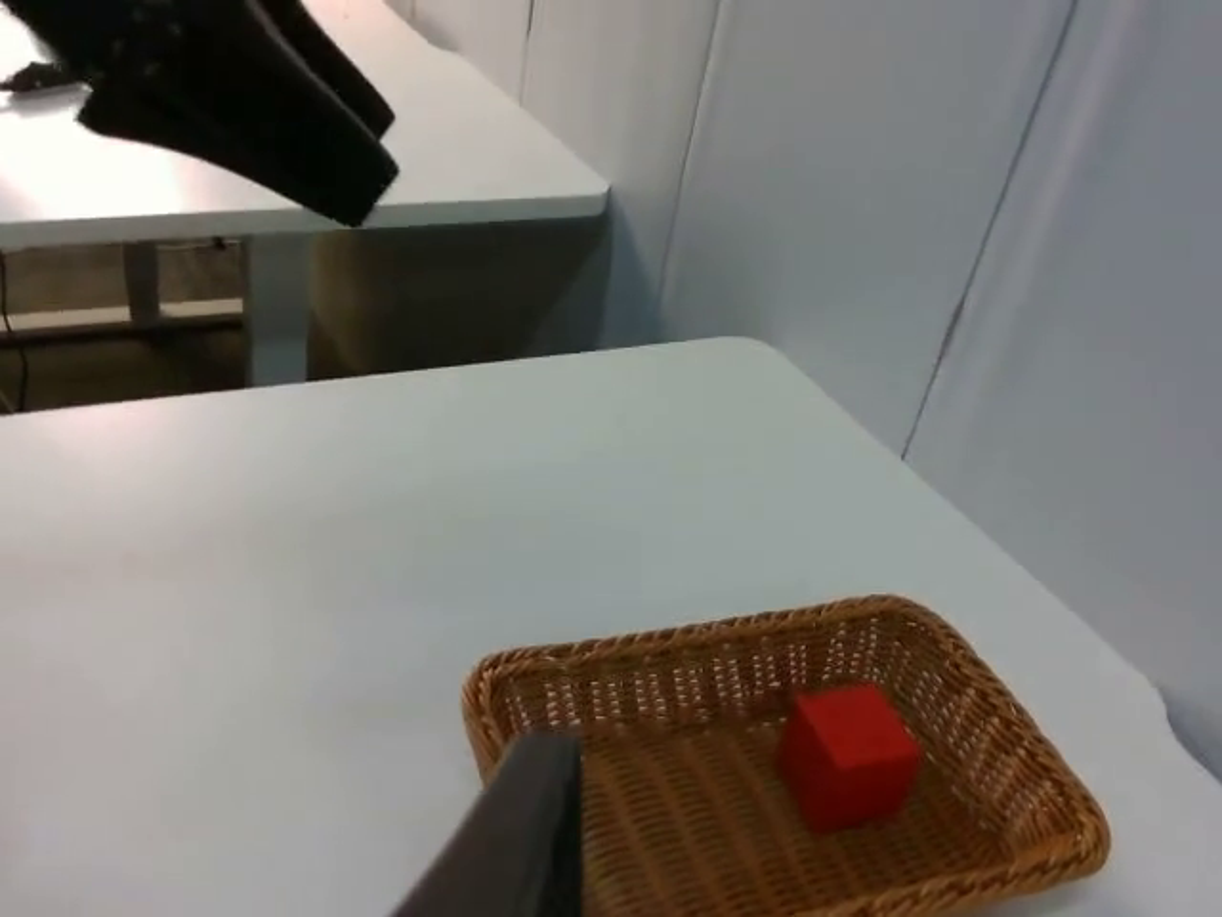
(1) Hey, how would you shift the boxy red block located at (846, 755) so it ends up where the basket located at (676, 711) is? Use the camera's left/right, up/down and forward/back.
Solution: 81 mm left; 9 mm up; 65 mm forward
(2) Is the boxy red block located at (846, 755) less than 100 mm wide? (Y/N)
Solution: Y
